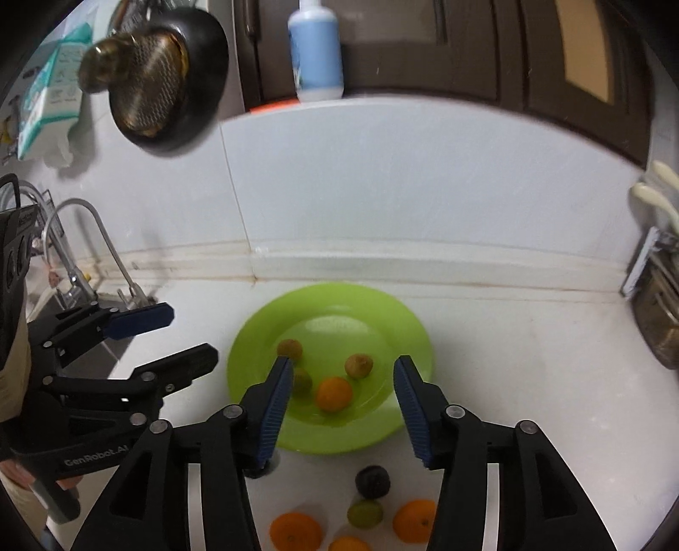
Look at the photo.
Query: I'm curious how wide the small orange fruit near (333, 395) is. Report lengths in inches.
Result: 1.3 in
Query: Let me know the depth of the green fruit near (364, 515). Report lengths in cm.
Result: 13.6 cm
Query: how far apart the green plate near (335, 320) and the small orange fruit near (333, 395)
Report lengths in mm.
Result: 111 mm
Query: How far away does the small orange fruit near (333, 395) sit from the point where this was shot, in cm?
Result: 21.3 cm
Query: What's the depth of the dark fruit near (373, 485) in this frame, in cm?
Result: 15.5 cm
